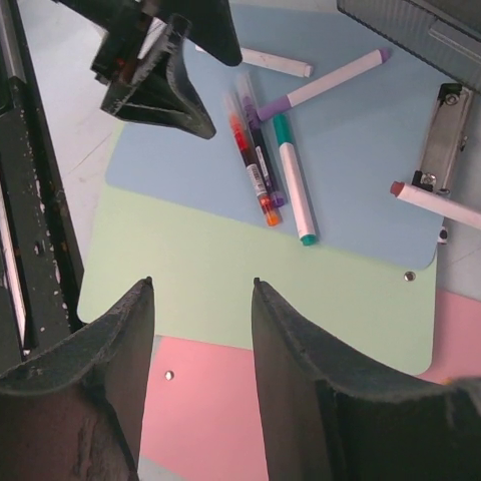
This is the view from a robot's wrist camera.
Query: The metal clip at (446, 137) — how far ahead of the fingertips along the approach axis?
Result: 19.8 centimeters
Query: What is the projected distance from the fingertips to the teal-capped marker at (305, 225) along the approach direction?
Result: 15.2 centimeters
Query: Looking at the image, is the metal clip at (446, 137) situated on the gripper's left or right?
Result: right
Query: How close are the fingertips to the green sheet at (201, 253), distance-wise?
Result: 24.3 centimeters
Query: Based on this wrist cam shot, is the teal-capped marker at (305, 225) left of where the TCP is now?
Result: no
